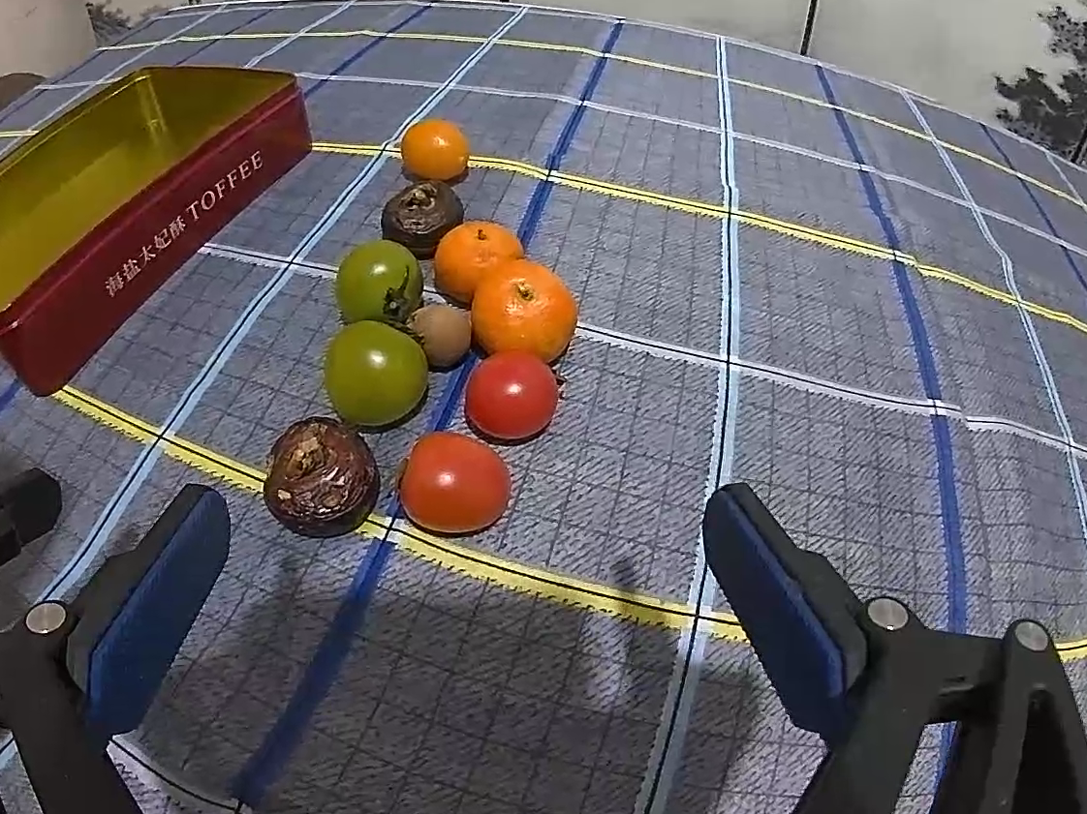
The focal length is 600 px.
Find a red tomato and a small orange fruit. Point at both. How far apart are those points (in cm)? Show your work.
Red tomato: pixel (457, 485), depth ≈ 17.1 cm
Small orange fruit: pixel (521, 306), depth ≈ 21.4 cm
Gap in the image plane ≈ 5.8 cm
Depth gap = 21.4 - 17.1 = 4.3 cm
Total distance = √(gap in the image plane² + depth gap²) = √(5.8² + 4.3²) = 7.2 cm
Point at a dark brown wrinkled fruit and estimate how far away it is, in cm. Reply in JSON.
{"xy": [323, 476], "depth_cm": 17.7}
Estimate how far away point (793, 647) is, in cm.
6.8
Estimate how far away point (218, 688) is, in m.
0.145
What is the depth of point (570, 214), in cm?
30.2
